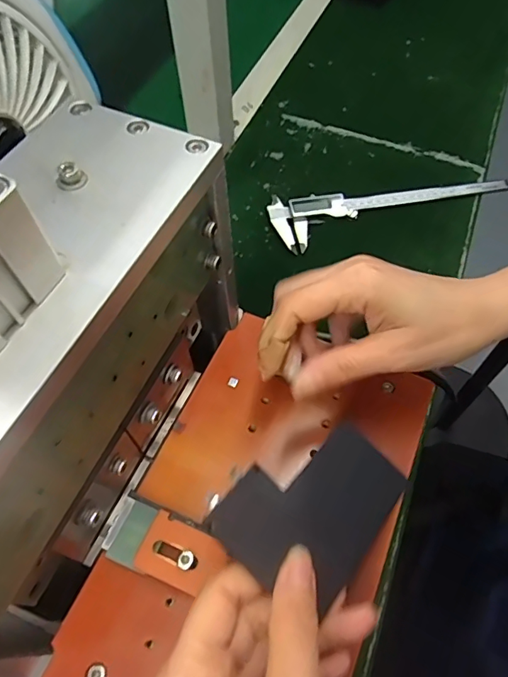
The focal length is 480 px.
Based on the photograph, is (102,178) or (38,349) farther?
(102,178)

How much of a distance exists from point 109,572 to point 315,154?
493 mm

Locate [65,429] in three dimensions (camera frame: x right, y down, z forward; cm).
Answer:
(-7.1, 3.5, 19.1)

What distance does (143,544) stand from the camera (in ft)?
0.809

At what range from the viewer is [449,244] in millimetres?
511

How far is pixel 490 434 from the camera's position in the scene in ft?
3.510

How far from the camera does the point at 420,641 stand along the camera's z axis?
1.432ft

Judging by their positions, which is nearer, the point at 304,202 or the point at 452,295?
the point at 452,295

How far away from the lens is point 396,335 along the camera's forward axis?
238mm

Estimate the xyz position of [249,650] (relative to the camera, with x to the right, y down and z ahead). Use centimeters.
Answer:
(-0.1, 12.8, 19.4)

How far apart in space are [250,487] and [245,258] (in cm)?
32.3

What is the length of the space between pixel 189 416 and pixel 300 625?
0.143 meters

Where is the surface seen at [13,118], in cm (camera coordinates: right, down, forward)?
(-17.6, -16.3, 38.1)

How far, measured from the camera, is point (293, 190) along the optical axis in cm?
54.2

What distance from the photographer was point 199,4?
1.460ft

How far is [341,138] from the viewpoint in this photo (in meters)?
0.598

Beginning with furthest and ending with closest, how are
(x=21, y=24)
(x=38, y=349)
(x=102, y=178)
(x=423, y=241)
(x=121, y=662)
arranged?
(x=423, y=241)
(x=21, y=24)
(x=121, y=662)
(x=102, y=178)
(x=38, y=349)

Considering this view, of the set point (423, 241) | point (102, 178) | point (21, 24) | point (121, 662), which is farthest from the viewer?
point (423, 241)

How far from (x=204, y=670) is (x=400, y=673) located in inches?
13.86

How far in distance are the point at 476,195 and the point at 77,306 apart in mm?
506

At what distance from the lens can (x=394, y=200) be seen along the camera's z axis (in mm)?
533

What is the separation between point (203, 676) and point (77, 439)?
0.327ft

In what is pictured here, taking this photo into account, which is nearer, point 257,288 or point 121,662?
point 121,662
